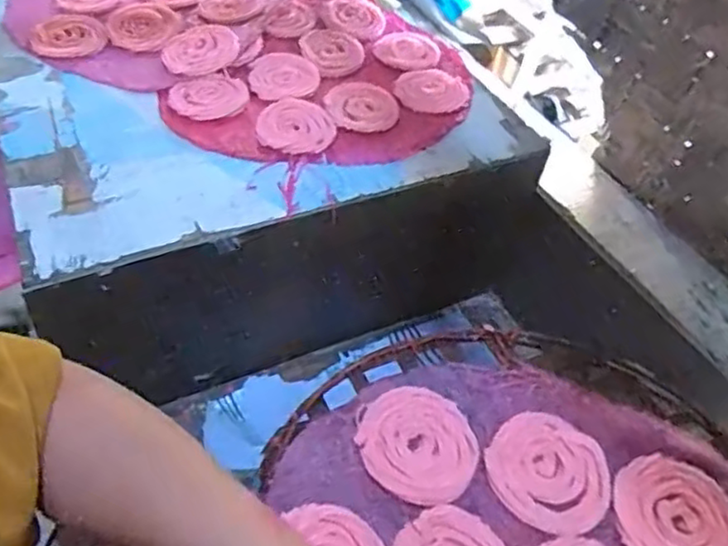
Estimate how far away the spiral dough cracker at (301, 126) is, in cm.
67.4
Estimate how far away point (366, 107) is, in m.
0.708
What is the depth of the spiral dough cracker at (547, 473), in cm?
46.0
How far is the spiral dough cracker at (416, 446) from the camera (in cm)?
46.3
